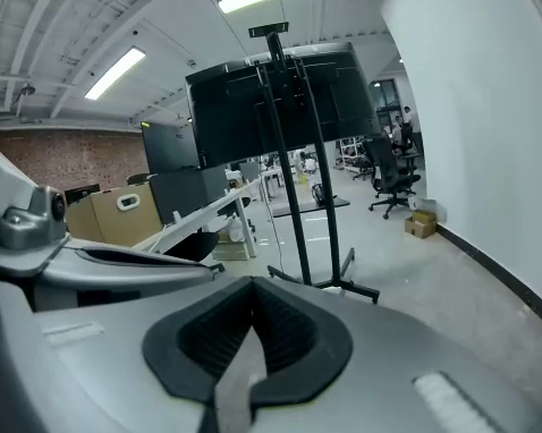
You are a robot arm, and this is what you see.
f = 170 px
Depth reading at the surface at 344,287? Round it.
1.0 m.
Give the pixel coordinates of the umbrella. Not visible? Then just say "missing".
missing
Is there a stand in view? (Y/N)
Y.
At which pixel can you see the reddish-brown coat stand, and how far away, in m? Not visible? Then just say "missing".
missing
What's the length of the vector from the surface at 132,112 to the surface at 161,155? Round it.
3.3 m.
